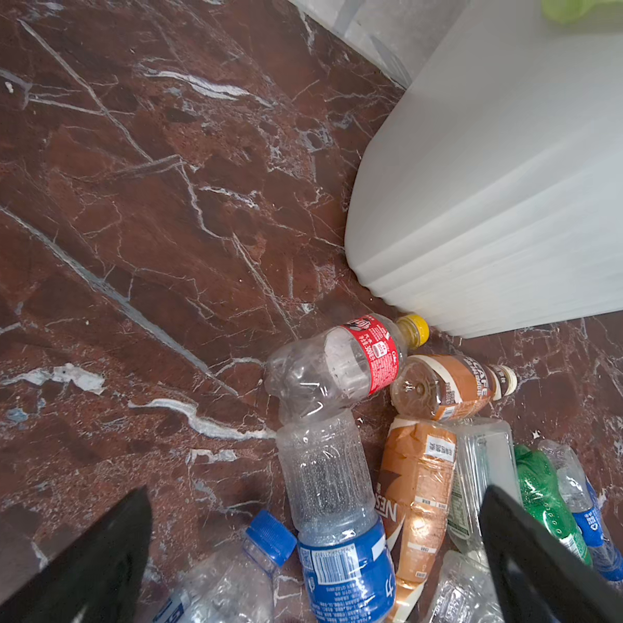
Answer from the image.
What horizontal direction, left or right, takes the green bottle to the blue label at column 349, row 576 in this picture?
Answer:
left
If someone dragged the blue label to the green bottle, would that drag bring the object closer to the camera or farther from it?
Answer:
farther
